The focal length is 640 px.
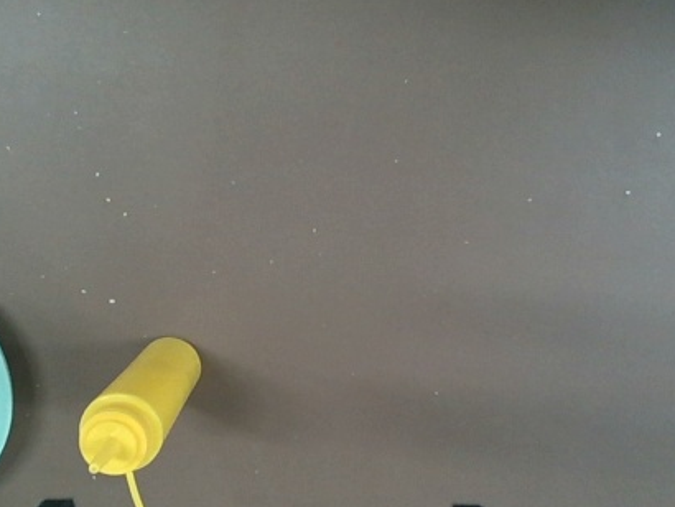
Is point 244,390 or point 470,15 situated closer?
point 470,15

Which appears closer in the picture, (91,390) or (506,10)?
(506,10)

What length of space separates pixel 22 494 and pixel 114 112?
0.318 metres

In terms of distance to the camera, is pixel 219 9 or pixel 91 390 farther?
pixel 91 390

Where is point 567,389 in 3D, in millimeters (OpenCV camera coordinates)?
(178, 106, 497)

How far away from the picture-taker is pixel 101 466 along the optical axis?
323 mm

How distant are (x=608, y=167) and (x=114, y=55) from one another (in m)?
0.367

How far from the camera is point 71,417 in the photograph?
0.493m

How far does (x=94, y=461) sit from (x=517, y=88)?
1.218 feet

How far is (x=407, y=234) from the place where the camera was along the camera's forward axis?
47.9 cm

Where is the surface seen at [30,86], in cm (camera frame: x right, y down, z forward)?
(-22.3, -12.1, 45.8)

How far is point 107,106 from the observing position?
461mm

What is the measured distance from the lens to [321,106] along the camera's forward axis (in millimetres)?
465

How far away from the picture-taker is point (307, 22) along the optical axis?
0.457 m

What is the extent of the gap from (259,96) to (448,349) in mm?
236

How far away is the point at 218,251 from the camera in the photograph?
477 mm

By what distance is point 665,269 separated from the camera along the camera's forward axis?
48.8 centimetres

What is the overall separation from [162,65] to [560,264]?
327mm

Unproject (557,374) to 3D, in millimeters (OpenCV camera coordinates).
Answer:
(170, 94, 495)

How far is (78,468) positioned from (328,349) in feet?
0.743

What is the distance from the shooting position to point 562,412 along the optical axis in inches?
19.67
